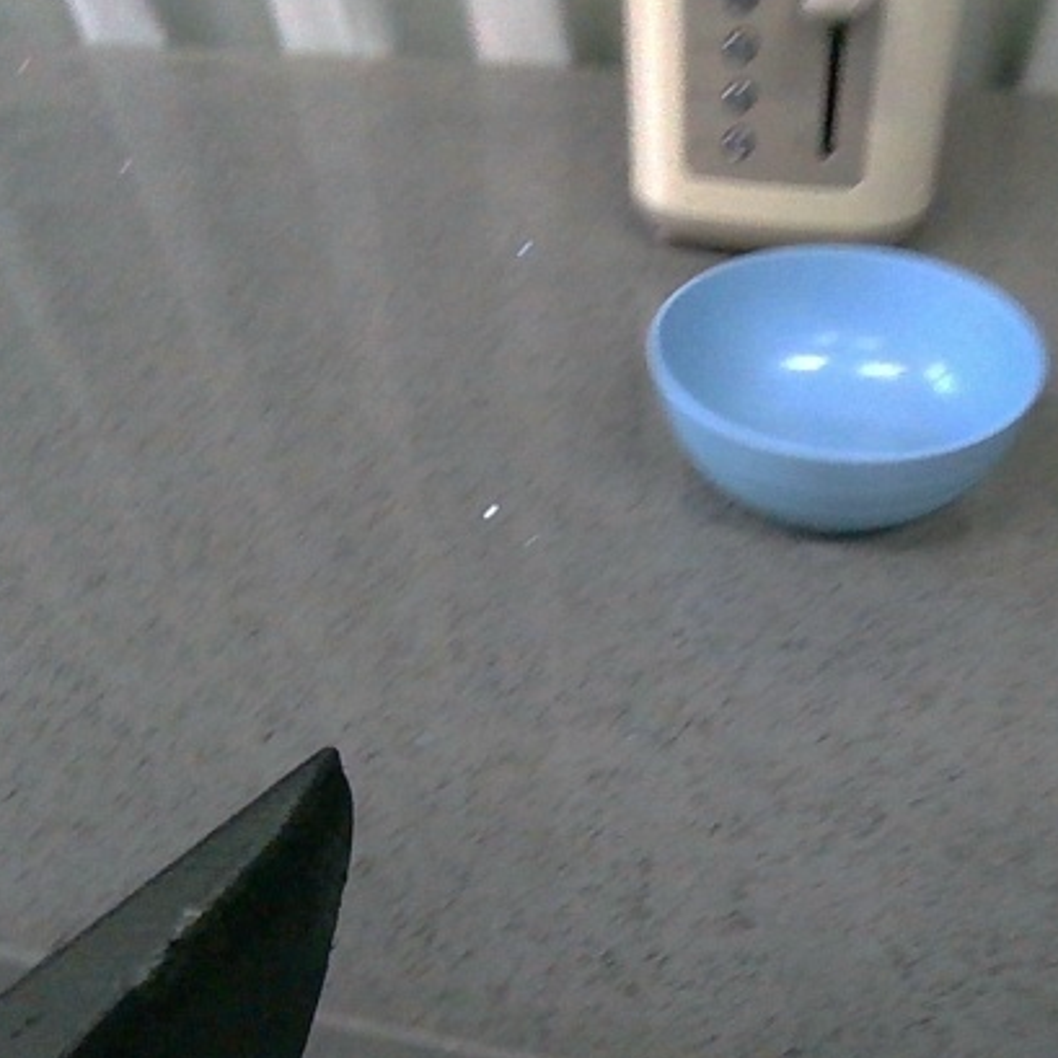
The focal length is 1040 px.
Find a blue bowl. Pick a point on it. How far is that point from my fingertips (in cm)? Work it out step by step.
Where the fingertips would meet: at (762, 788), depth ≈ 10.2 cm
Blue bowl: at (842, 386), depth ≈ 41.4 cm
Ahead = object depth − fingertip depth = 41.4 − 10.2 = 31.2 cm
Right of the fingertips ≈ 5.9 cm
Down from the fingertips ≈ -9.5 cm
Straight-line distance = √(ahead² + right² + down²) = √(31.2² + 5.9² + (-9.5)²) = 33.1 cm
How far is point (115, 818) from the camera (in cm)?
28.3
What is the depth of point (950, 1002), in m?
0.239
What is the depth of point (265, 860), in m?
0.081
